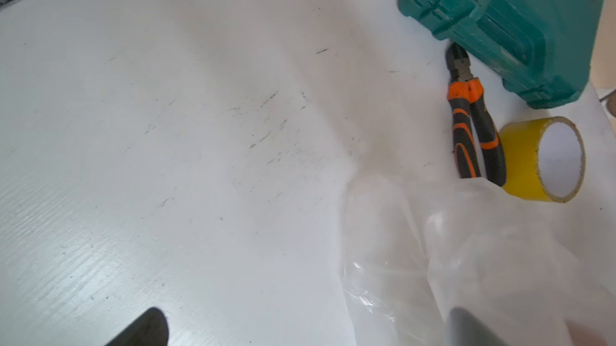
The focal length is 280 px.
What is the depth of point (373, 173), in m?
0.281
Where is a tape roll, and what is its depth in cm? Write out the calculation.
Position in the image: (534, 162)
Edges: (540, 119), (546, 201)
Size in pixels = √((546 − 540)² + (201 − 119)²) = 82 px
True size ≈ 8.4 cm
Distance from the camera = focal length × true size / size in pixels = 280 × 8.4 / 82 = 28.7 cm
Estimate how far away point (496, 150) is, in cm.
31.8
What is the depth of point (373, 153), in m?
0.282
